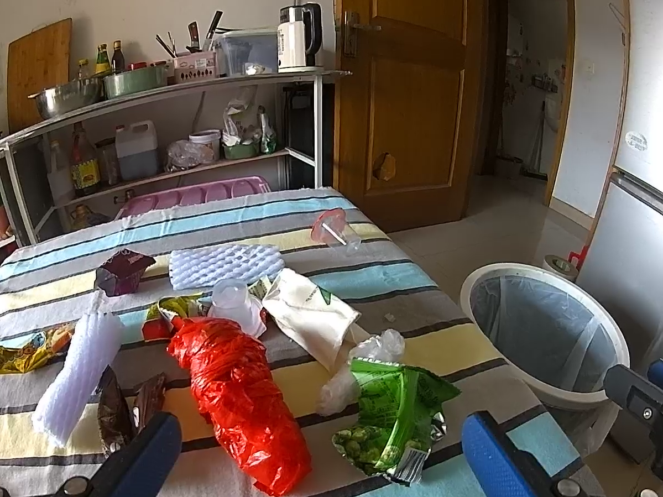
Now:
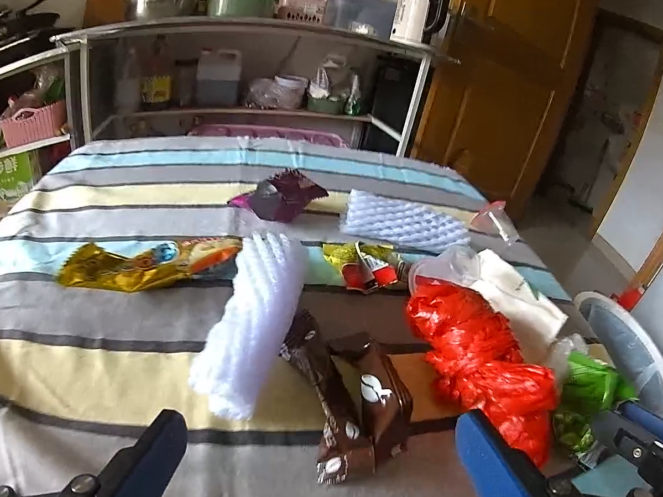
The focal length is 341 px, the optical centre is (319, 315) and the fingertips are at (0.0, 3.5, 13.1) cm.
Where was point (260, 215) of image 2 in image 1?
[108, 294]
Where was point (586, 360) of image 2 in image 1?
[373, 365]
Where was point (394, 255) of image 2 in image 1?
[194, 301]
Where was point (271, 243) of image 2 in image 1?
[89, 322]
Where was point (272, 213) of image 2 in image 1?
[115, 290]
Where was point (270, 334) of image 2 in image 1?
[73, 388]
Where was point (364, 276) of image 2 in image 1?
[166, 327]
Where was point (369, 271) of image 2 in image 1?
[169, 322]
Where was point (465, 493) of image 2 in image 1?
out of view
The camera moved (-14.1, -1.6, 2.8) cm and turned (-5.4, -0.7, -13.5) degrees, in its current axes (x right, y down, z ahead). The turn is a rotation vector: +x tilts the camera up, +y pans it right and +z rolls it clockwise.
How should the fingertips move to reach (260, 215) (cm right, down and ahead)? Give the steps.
In image 1: (108, 294)
Lens distortion: too large to triangulate
Depth ≈ 25.1 cm
Right of the camera ≈ -4.6 cm
Down from the camera ≈ -7.6 cm
Offset = (right, down, depth) - fingertips = (-4.6, -7.6, 25.1) - (0.0, 3.5, 13.1) = (-4.6, -11.1, 12.0) cm
Between the fingers? no
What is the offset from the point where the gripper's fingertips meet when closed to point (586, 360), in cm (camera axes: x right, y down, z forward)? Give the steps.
In image 1: (373, 365)
Lens distortion: too large to triangulate
Depth ≈ 16.5 cm
Right of the camera ≈ 16.9 cm
Down from the camera ≈ 2.8 cm
Offset = (right, down, depth) - fingertips = (16.9, 2.8, 16.5) - (0.0, 3.5, 13.1) = (16.9, -0.7, 3.4) cm
Between the fingers? no
